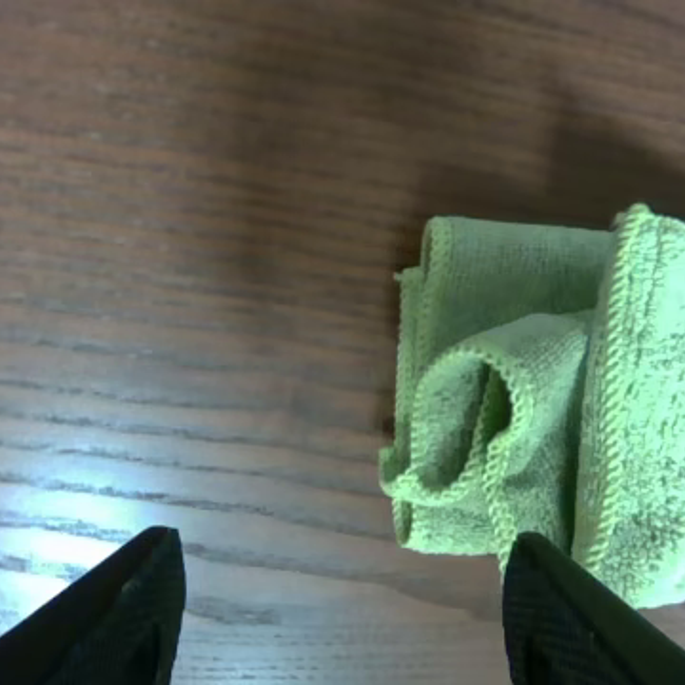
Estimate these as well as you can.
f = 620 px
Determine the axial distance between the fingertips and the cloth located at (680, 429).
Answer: 6.1 cm
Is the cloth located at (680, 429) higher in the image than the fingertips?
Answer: yes
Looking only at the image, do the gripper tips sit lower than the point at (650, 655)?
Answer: no
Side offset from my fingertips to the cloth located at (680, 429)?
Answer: right 8.8 cm
